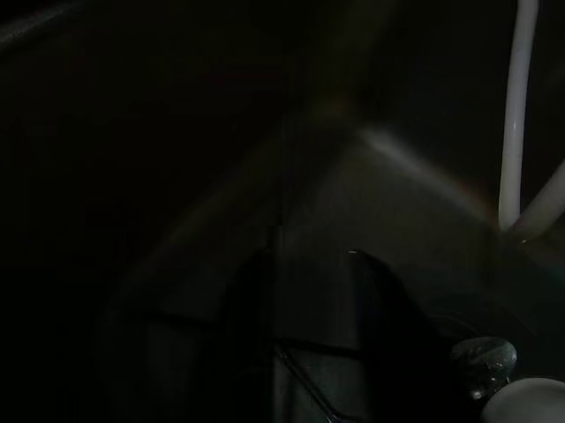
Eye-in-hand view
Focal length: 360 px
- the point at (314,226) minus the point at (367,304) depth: 17.2 centimetres
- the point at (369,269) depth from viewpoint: 9.7 centimetres
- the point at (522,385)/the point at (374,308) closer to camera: the point at (374,308)
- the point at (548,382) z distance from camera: 14.2 centimetres
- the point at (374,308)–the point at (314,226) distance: 17.5 centimetres
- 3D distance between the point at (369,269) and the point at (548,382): 11.0 centimetres
